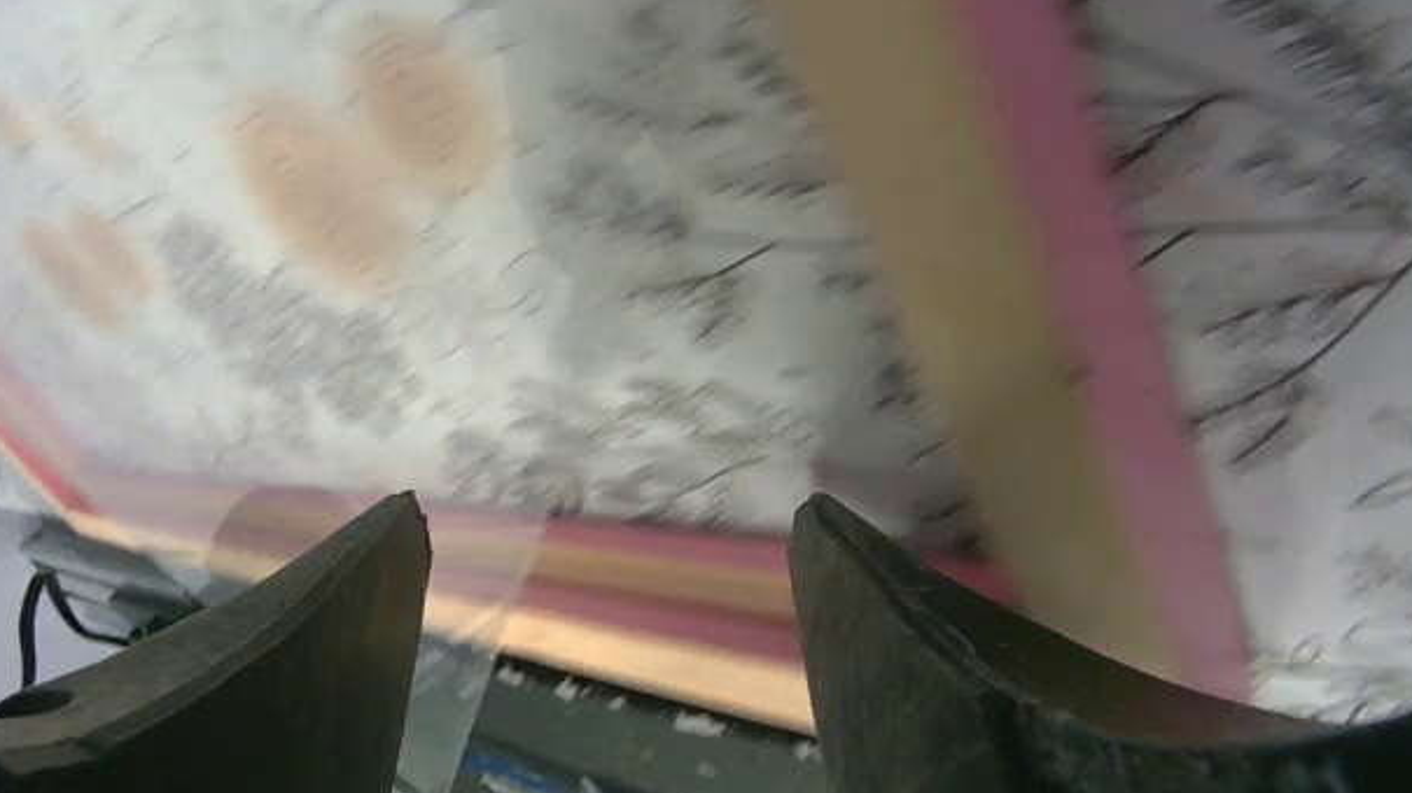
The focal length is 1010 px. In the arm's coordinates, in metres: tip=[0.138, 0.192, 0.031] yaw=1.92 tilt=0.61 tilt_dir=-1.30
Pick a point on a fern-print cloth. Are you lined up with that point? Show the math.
Fern-print cloth: at (302, 103)
Spot straight below the gripper: (696, 412)
Offset right in the picture: about -0.080 m
Offset up in the picture: about 0.030 m
Picture right, in the arm's axes = (cos(yaw), sin(yaw)) = (cos(1.92), sin(1.92)) = (-0.342, 0.940)
Picture up, in the arm's axes = (-sin(yaw), cos(yaw)) = (-0.940, -0.342)
Move = offset right * picture right + offset up * picture up = -0.080 * (-0.342, 0.940) + 0.030 * (-0.940, -0.342) = (-0.001, -0.085) m
New position = tip + move = (0.138, 0.192) + (-0.001, -0.085) = (0.137, 0.107) m
Distance to move = sqrt((-0.001)^2 + (-0.085)^2) = 0.085 m
Lined up (within 0.02 m)? 0.085 >= 0.02, so no
